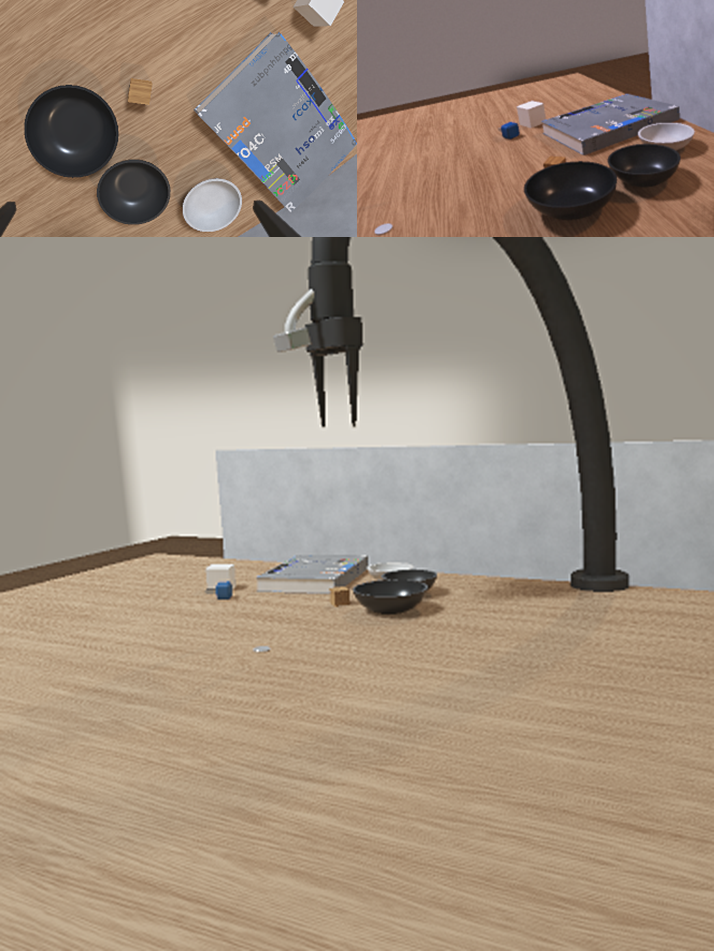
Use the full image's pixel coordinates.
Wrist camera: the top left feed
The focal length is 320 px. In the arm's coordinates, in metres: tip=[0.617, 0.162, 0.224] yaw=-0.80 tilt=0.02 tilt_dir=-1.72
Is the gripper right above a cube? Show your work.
Cube: pixel (140, 91)
Spot straight below the gripper: (131, 98)
Offset right in the picture ~ 0.009 m
Offset up in the picture ~ 0.008 m
Picture right, in the arm's axes = (cos(yaw), sin(yaw)) = (cos(-0.80), sin(-0.80)) = (0.697, -0.717)
Picture up, in the arm's axes = (-sin(yaw), cos(yaw)) = (0.717, 0.697)
Move = offset right * picture right + offset up * picture up = 0.009 * (0.697, -0.717) + 0.008 * (0.717, 0.697) = (0.012, -0.001) m
Goal = tip + move = (0.617, 0.162) + (0.012, -0.001) = (0.629, 0.161) m
Length of the move = sqrt(0.012**2 + (-0.001)**2) = 0.012 m
Lined up (within 0.02 m)? 0.012 < 0.02, so yes
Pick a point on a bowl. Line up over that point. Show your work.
Bowl: pixel (71, 131)
Spot straight below the gripper: (131, 98)
Offset right in the picture ~ -0.074 m
Offset up in the picture ~ -0.043 m
Picture right, in the arm's axes = (cos(yaw), sin(yaw)) = (cos(-0.80), sin(-0.80)) = (0.697, -0.717)
Picture up, in the arm's axes = (-sin(yaw), cos(yaw)) = (0.717, 0.697)
Move = offset right * picture right + offset up * picture up = -0.074 * (0.697, -0.717) + (-0.043) * (0.717, 0.697) = (-0.082, 0.023) m
Goal = tip + move = (0.617, 0.162) + (-0.082, 0.023) = (0.535, 0.185) m
Length of the move = sqrt((-0.082)**2 + 0.023**2) = 0.085 m
Lined up before the move (within 0.02 m)? 0.085 >= 0.02, so no
